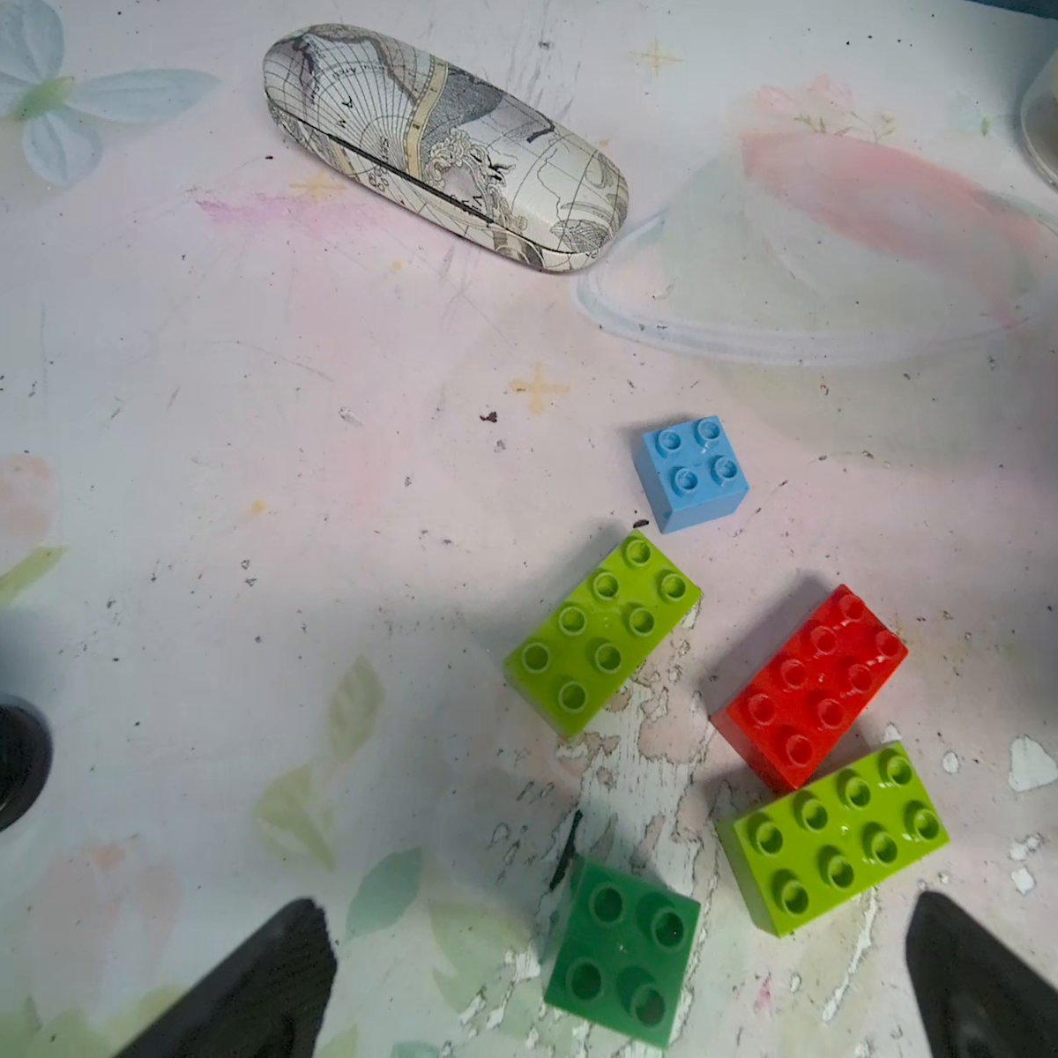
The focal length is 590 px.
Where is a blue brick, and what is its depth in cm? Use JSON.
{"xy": [692, 473], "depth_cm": 21.5}
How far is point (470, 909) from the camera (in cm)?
17.9
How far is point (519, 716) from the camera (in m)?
0.199
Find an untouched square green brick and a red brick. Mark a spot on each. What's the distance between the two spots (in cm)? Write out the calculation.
Untouched square green brick: at (626, 953), depth: about 14.5 cm
Red brick: at (813, 686), depth: about 19.7 cm
Difference in the image plane: about 8.1 cm
Depth difference = 19.7 - 14.5 = 5.2 cm
Total distance = sqrt(difference in the image plane^2 + depth difference^2) = sqrt(8.1^2 + 5.2^2) = 9.6 cm
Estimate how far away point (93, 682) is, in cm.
18.7
